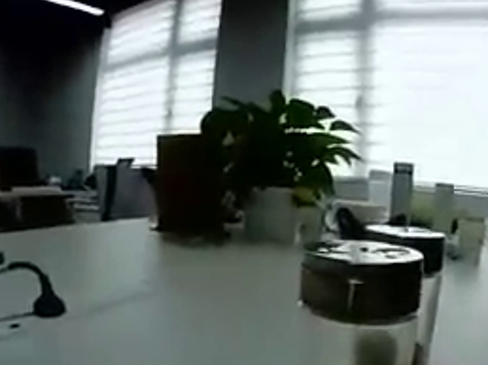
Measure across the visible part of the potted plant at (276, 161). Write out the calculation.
Real size ≈ 33.5 cm
Edges: (212, 110), (320, 196)
Size in the image = sqrt((320 - 212)^2 + (196 - 110)^2) = 138 px
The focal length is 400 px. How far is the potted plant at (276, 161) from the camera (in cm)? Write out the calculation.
Depth = focal length * real size / size in the image = 400 * 33.5 / 138 = 97.1 cm
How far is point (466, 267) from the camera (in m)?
0.732
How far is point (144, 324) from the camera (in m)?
0.376
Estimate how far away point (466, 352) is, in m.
0.344
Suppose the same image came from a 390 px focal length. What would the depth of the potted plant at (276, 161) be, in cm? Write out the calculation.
Depth = focal length * real size / size in the image = 390 * 33.5 / 138 = 94.7 cm
